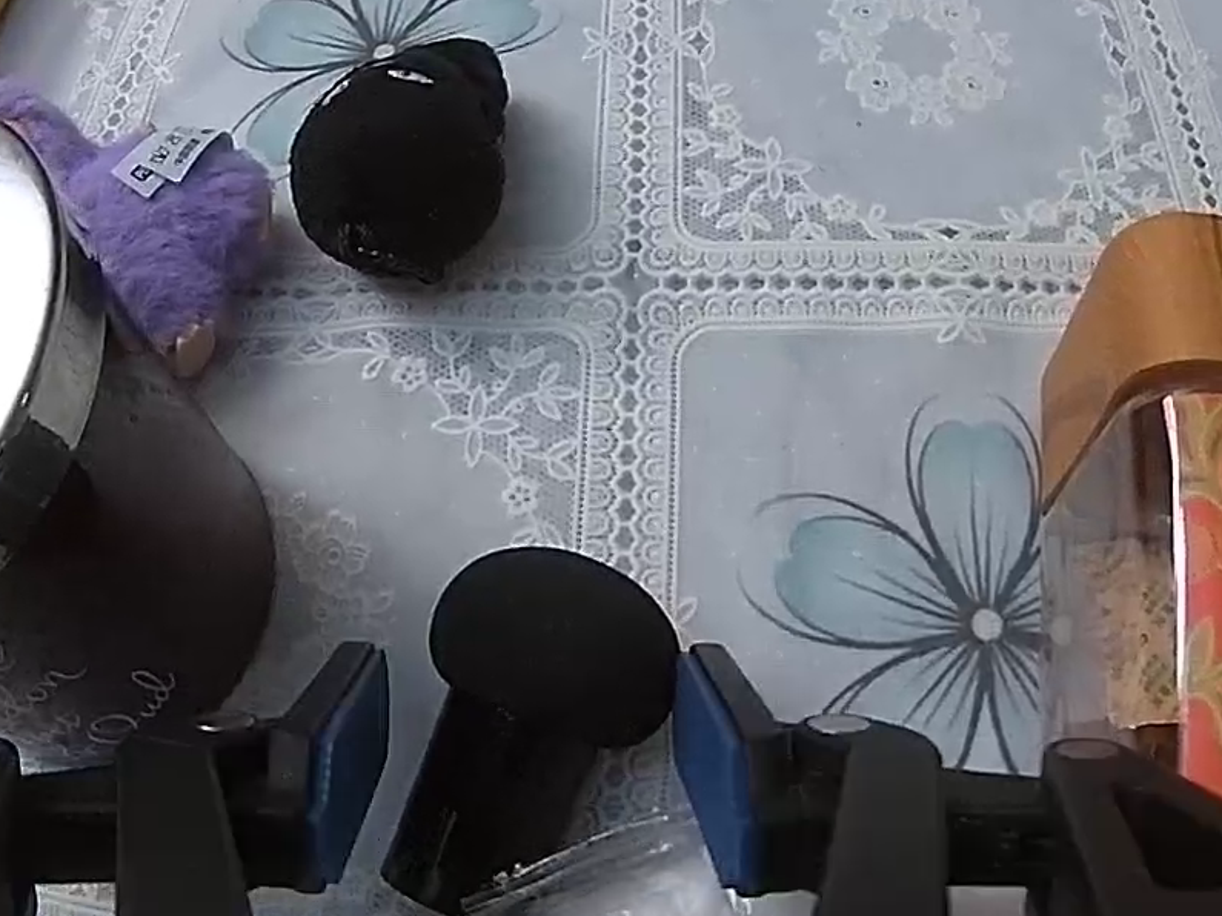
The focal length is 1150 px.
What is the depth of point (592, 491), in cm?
20.2
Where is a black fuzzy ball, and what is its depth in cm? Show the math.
Position in the image: (394, 168)
Opposite edges: (393, 277), (401, 53)
Span in pixels = √((401 − 393)² + (277 − 53)²) = 224 px
Physical span ≈ 4.3 cm
Depth = focal length × physical span ÷ span in pixels = 1150 × 4.3 ÷ 224 = 22.1 cm
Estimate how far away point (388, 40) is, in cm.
26.0
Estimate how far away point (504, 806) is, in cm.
14.1
